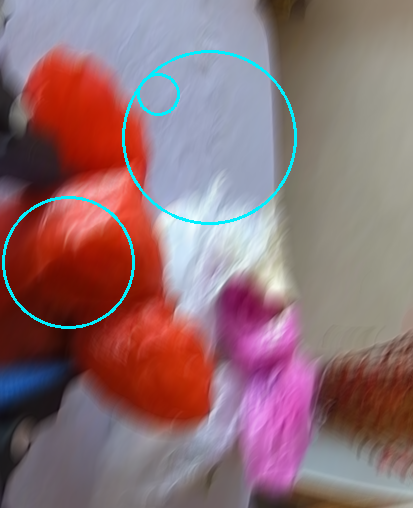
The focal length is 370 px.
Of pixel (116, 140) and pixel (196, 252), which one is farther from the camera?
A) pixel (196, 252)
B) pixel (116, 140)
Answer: A)
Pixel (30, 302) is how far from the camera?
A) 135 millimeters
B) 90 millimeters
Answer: B)
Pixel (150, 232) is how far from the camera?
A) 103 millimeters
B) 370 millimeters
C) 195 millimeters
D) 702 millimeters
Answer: A)
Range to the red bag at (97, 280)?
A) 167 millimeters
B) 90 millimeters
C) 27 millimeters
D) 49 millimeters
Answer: B)
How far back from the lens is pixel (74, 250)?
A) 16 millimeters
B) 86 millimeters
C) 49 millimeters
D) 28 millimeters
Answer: B)
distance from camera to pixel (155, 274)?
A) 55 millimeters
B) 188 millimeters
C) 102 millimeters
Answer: C)
